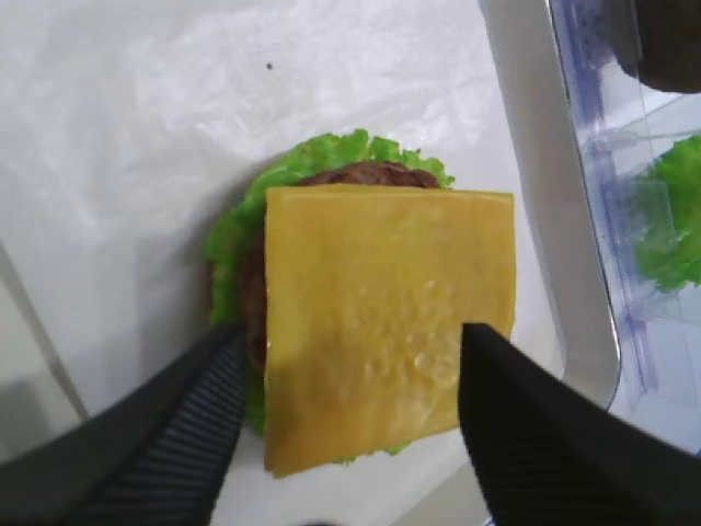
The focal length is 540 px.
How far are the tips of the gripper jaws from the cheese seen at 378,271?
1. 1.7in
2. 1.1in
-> 1.
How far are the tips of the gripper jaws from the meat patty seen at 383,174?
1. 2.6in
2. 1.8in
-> 1.
